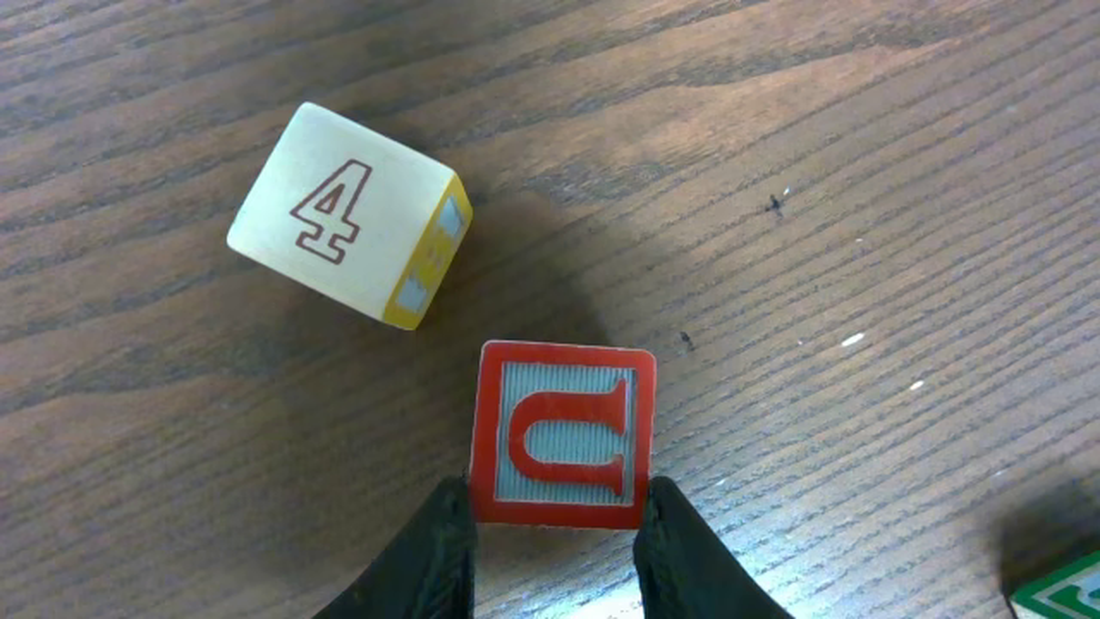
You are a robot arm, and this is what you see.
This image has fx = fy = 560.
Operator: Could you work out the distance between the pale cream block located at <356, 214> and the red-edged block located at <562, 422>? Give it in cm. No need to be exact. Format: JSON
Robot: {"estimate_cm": 5}
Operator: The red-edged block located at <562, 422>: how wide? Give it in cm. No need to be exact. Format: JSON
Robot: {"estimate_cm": 3}
